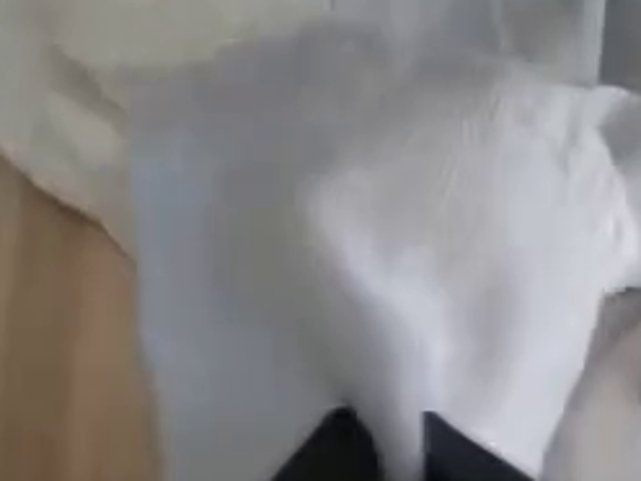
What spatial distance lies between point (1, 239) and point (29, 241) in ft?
0.04

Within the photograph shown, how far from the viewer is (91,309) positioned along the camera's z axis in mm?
350

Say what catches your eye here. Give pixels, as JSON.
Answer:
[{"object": "white cloth", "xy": [451, 221]}]

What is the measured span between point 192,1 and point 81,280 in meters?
0.13

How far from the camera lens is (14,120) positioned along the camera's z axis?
12.97 inches

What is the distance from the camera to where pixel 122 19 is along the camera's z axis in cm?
29.0

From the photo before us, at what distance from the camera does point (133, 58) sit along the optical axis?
0.29m

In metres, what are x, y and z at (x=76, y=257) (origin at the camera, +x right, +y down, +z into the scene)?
(-0.104, 0.007, 0.353)

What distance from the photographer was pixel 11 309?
13.57 inches

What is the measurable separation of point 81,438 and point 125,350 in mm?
40

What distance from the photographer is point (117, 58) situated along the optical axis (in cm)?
29.5

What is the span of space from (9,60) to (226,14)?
0.10m

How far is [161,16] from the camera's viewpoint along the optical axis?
0.949 ft

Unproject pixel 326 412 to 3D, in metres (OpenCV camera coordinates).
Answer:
(0.001, 0.023, 0.113)

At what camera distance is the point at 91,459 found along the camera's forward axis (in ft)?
1.11
